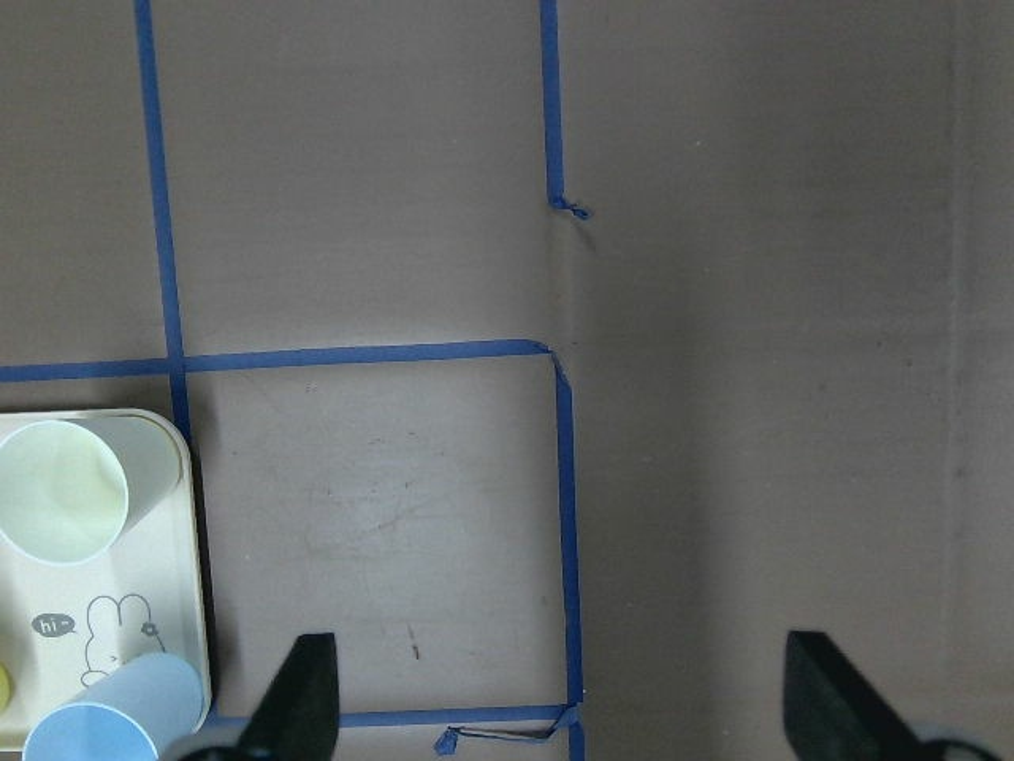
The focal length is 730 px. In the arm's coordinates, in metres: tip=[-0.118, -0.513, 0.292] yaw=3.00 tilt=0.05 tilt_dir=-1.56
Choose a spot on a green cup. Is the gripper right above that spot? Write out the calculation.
Green cup: at (59, 490)
Spot straight below the gripper: (538, 444)
Gap right in the image ≈ -0.287 m
Gap up in the image ≈ -0.017 m
Image right, in the arm's axes = (cos(yaw), sin(yaw)) = (cos(3.00), sin(3.00)) = (-0.990, 0.141)
Image up, in the arm's axes = (-sin(yaw), cos(yaw)) = (-0.141, -0.990)
Move = gap right × image right + gap up × image up = -0.287 × (-0.990, 0.141) + (-0.017) × (-0.141, -0.990) = (0.287, -0.024) m
Target = tip + move = (-0.118, -0.513) + (0.287, -0.024) = (0.169, -0.537) m
Distance to move = √(0.287² + (-0.024)²) = 0.288 m
Lined up (within 0.02 m)? 0.288 ≥ 0.02, so no
